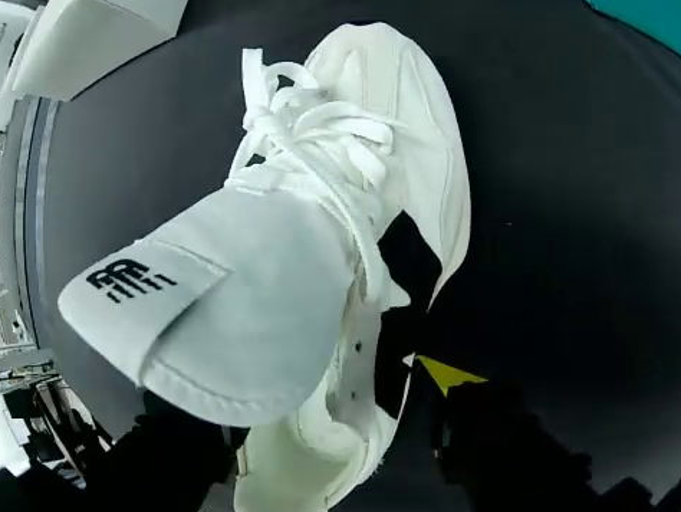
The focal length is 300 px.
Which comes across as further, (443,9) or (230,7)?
(230,7)

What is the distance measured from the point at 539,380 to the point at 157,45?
1.620ft

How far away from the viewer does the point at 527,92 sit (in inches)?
5.74

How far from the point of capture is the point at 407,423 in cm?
19.6

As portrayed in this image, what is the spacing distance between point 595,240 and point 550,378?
0.097 m

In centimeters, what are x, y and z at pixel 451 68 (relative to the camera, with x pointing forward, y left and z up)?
(16.0, -7.3, 12.2)

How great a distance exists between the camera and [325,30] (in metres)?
0.183

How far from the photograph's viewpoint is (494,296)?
0.169 m

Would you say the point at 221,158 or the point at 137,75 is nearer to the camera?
the point at 221,158

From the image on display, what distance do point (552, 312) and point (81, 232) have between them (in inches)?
22.23

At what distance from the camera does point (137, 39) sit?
0.218m

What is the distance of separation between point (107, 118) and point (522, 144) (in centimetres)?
46.6

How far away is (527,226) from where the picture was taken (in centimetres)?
15.8

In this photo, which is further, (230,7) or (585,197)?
(230,7)

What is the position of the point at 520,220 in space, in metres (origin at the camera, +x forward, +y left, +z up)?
(0.159, -0.110, 0.021)

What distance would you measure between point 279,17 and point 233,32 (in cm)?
5.0

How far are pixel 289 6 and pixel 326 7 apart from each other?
0.121 feet

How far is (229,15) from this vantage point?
0.208m

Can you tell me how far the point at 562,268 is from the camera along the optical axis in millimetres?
152

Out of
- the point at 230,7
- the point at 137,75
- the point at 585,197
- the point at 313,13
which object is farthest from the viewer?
the point at 137,75

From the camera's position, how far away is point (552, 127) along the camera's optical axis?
0.144m

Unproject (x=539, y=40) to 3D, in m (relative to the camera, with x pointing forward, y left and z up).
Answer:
(0.134, -0.139, 0.148)

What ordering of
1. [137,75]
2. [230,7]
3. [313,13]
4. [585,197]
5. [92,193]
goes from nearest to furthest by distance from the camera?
[585,197] → [313,13] → [230,7] → [137,75] → [92,193]
